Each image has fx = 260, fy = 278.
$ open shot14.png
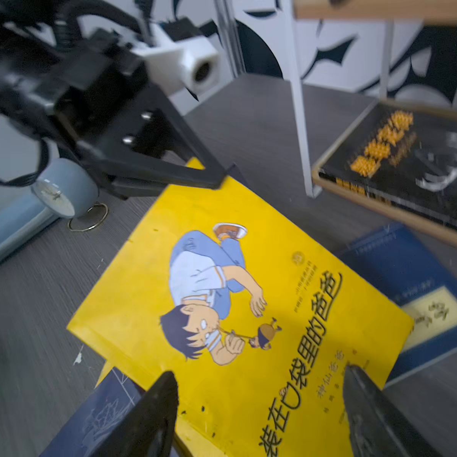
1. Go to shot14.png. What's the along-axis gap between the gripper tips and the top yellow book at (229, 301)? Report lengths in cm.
7.1 cm
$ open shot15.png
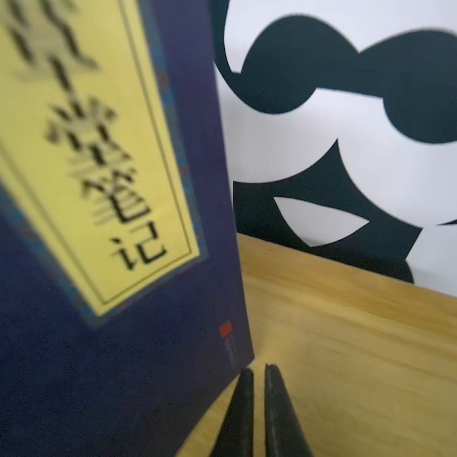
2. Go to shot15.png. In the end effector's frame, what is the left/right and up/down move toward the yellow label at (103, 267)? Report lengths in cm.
Left by 4.2 cm, then up by 5.1 cm
